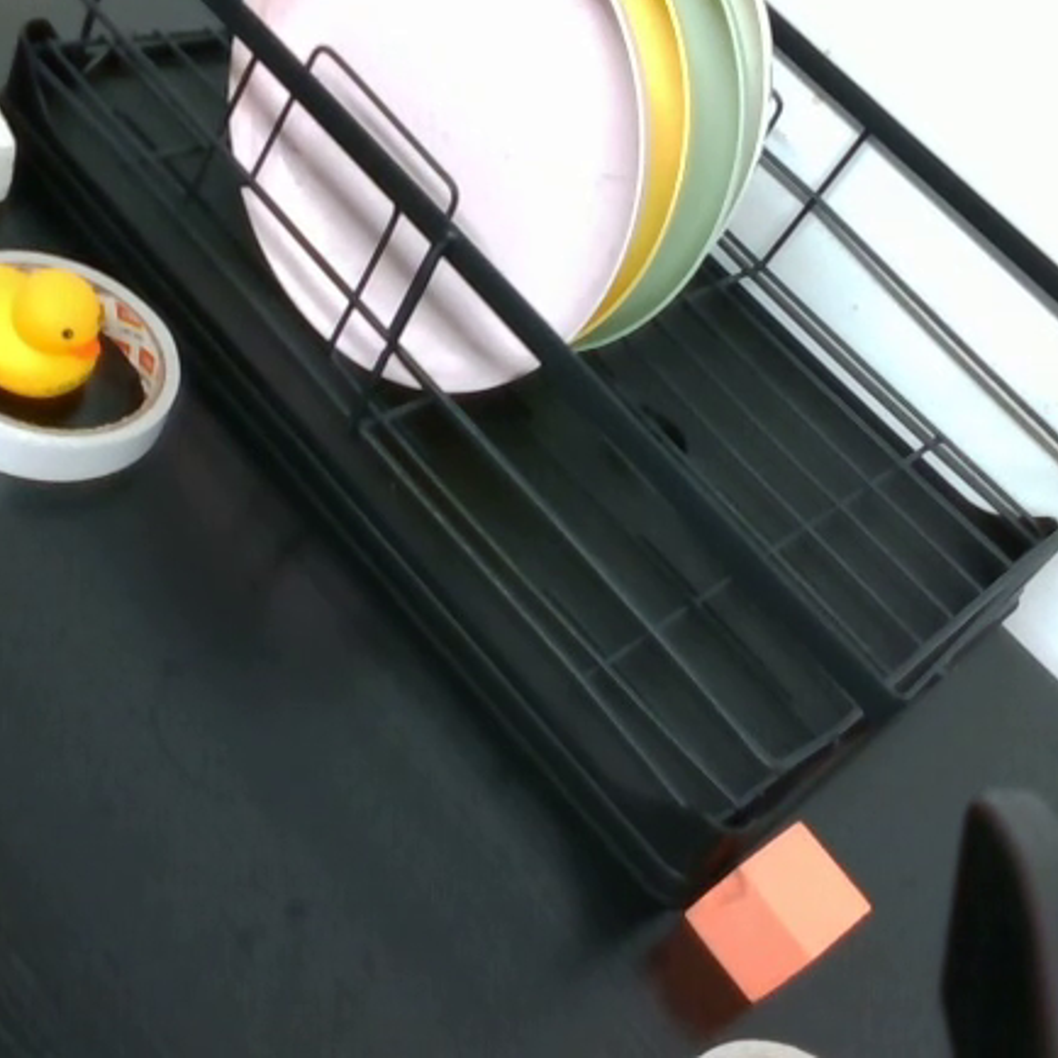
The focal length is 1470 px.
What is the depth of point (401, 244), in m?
0.565
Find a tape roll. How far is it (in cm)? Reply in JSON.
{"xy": [1, 442], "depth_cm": 48.3}
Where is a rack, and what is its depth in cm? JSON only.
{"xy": [649, 559], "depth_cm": 59.1}
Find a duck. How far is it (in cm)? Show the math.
Position in the image: (28, 325)
Edge pixels: (21, 394), (32, 268)
Span in pixels = sqrt((32 - 21)^2 + (394 - 268)^2) = 126 px
Real span: about 4.3 cm
Distance from the camera = focal length * real span / span in pixels = 1470 * 4.3 / 126 = 50.2 cm
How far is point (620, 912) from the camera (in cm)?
49.2
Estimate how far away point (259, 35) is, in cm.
50.3
